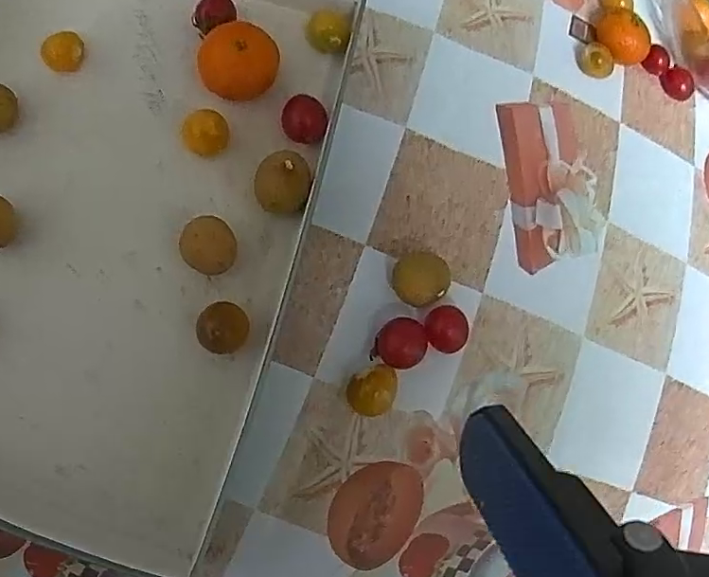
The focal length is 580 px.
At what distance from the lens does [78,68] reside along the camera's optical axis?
25.4cm

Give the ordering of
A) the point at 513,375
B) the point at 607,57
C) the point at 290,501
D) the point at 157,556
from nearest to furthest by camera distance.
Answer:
the point at 157,556
the point at 290,501
the point at 513,375
the point at 607,57

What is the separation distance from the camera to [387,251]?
27.8 centimetres

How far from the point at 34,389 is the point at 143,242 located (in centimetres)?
8.5

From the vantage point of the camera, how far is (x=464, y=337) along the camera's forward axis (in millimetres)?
262

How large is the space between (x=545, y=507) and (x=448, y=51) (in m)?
0.274

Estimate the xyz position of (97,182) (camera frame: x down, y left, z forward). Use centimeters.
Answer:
(-4.9, 11.9, 24.9)

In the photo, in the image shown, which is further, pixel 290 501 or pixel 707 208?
pixel 707 208

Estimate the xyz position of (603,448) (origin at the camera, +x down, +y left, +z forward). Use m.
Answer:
(0.084, -0.135, 0.282)

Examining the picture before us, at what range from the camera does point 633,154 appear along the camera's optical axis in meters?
0.316

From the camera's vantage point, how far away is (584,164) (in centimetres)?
30.7

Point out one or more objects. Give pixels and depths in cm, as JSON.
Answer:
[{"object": "shallow grey-rimmed tray", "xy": [79, 534], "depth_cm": 22.1}]

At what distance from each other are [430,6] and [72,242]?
23.5 centimetres

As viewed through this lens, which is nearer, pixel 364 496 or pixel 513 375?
pixel 364 496

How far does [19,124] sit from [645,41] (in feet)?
1.179

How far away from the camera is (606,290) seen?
0.296 m

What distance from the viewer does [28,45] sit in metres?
0.251

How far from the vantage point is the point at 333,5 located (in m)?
0.278
